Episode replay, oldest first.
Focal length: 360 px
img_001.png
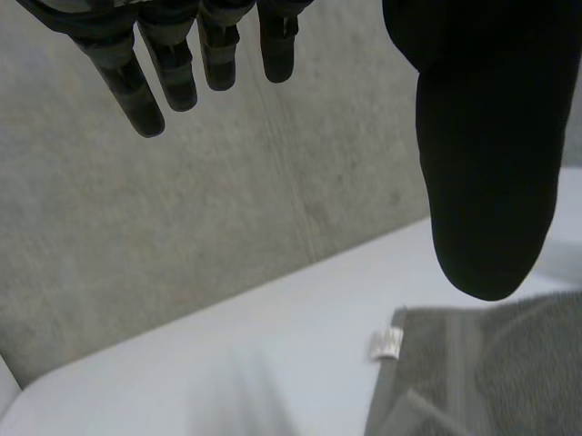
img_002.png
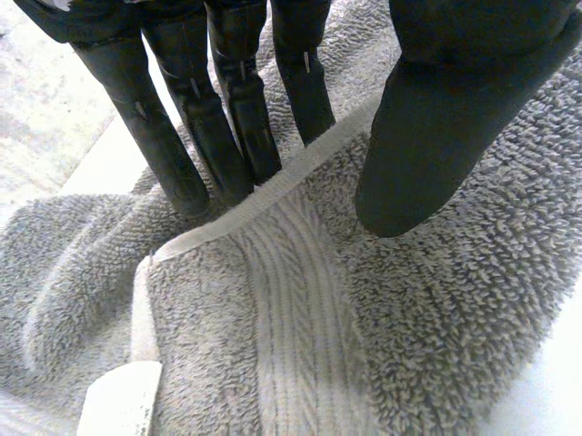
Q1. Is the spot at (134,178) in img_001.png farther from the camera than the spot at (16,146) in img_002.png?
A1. yes

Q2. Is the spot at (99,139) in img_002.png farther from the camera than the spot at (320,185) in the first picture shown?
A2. no

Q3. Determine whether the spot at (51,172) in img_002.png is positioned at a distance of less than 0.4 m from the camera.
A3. no

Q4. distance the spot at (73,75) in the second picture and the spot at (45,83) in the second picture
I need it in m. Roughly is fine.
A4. 0.04

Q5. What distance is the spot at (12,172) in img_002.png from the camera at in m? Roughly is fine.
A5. 0.48

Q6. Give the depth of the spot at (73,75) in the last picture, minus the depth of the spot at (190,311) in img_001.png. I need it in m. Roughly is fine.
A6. -0.14

